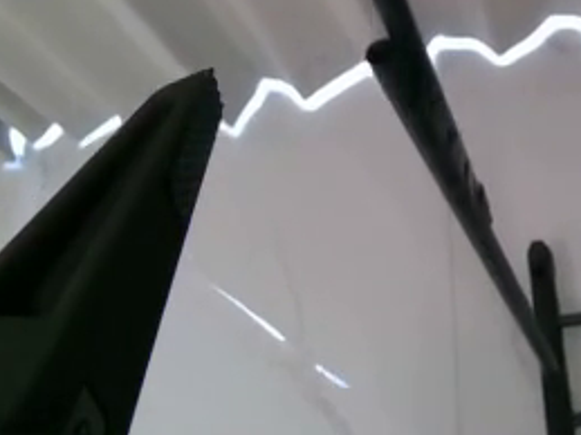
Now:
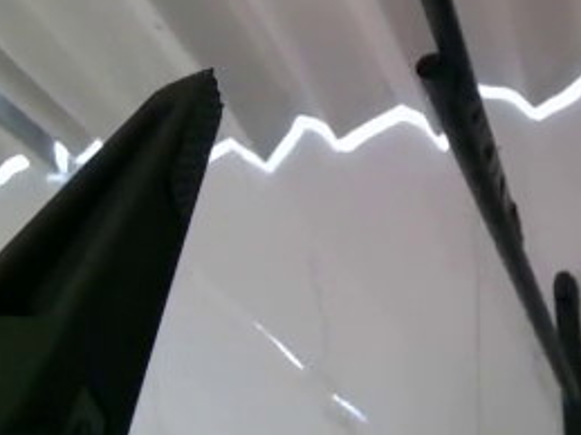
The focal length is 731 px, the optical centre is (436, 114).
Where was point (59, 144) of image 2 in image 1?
[14, 131]
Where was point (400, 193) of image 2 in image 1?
[370, 168]
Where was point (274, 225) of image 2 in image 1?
[243, 206]
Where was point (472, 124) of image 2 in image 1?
[430, 111]
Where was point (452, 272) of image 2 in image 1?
[425, 245]
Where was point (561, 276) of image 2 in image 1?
[535, 246]
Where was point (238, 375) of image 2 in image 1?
[214, 360]
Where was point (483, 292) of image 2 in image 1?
[458, 264]
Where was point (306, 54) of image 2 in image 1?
[266, 29]
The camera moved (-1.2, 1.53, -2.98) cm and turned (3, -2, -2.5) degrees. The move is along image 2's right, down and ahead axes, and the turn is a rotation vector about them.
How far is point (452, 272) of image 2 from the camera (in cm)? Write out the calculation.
In image 1: (425, 245)
Lens distortion: small
With the camera's turn undone = (425, 245) rotated by (-3, 2, 2.5) degrees = (444, 285)
Disparity in y = 285 − 272 = 13 px
Pixels from centre = 285 − 114 = 171 px
Depth = (focal length × move down − pixels from centre × move ahead) / disparity = (731 × 1.53 − 171 × (-2.98)) / 13 = (1118.43 − (-509.58)) / 13 = 1628.01 / 13 = 125.2 cm
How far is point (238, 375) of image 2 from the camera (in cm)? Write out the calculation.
In image 1: (214, 360)
Lens distortion: small
With the camera's turn undone = (214, 360) rotated by (-3, 2, 2.5) degrees = (226, 391)
Disparity in y = 391 − 375 = 16 px
Pixels from centre = 391 − 114 = 277 px
Depth = (focal length × move down − pixels from centre × move ahead) / disparity = (731 × 1.53 − 277 × (-2.98)) / 16 = (1118.43 − (-825.46)) / 16 = 1943.89 / 16 = 121.5 cm
